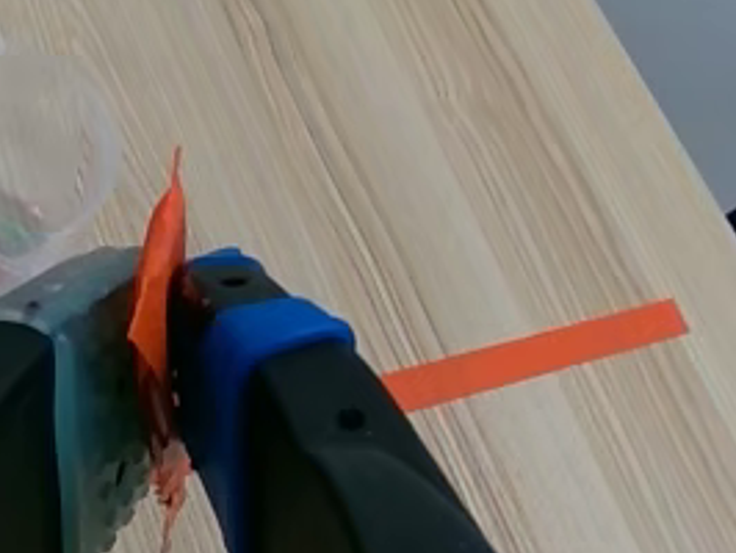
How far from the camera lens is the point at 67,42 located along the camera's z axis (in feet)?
1.702

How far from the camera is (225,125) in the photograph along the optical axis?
0.528 meters

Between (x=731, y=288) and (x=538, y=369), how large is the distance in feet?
0.447

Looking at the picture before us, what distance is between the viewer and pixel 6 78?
44.3 cm

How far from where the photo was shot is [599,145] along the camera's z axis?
0.608 meters

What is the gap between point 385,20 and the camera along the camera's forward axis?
0.598 m

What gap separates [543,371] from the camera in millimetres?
525

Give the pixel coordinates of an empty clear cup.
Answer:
[23, 153]

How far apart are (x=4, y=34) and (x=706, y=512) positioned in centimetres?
40.4

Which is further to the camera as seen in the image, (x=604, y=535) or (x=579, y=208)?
(x=579, y=208)

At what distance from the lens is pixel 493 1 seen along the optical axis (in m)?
0.633

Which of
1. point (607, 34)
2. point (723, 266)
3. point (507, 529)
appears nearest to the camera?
point (507, 529)

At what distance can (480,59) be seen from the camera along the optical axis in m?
0.608

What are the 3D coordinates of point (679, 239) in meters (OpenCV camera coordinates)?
(0.166, -0.020, 0.596)

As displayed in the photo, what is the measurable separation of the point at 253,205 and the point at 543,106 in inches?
7.43

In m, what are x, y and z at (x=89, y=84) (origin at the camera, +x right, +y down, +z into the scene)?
(-0.134, -0.092, 0.511)

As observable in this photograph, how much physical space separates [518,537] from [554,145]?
0.727 ft

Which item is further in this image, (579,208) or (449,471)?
(579,208)
